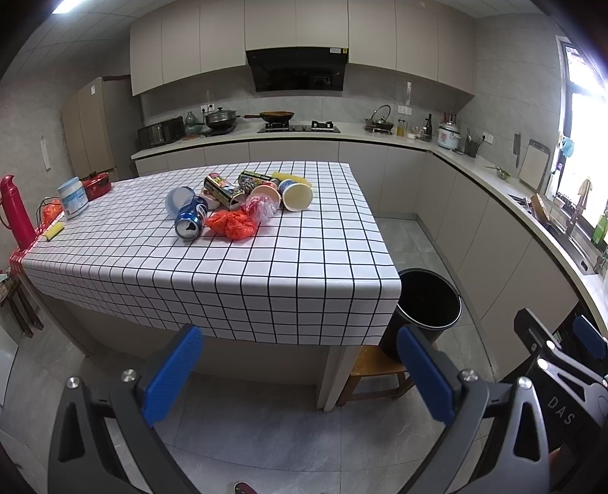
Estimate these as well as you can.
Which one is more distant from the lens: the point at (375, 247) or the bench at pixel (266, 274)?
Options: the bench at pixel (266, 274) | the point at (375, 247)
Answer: the point at (375, 247)
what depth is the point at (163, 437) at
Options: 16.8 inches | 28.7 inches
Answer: 28.7 inches
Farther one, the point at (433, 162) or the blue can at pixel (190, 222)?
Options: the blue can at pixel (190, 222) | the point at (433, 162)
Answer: the point at (433, 162)
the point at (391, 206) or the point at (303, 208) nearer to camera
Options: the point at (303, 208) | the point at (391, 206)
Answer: the point at (303, 208)
